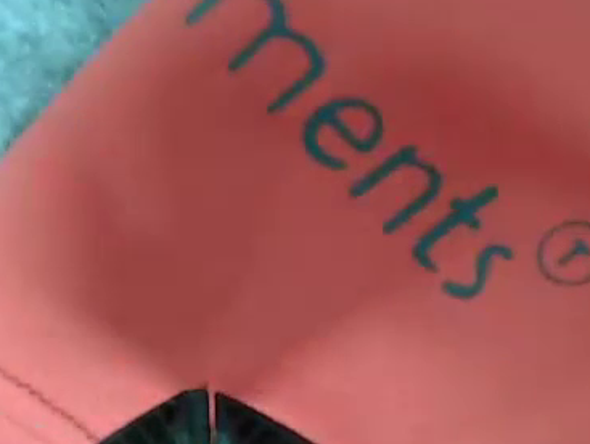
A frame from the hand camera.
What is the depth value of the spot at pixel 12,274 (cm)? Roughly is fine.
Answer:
12 centimeters
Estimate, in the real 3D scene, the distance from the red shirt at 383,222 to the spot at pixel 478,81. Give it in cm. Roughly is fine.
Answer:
3 centimeters
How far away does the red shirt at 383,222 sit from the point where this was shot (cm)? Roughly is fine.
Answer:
12 centimeters
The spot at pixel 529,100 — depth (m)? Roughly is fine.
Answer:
0.12 meters
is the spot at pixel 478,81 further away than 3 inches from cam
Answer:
yes
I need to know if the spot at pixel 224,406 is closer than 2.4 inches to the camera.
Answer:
no
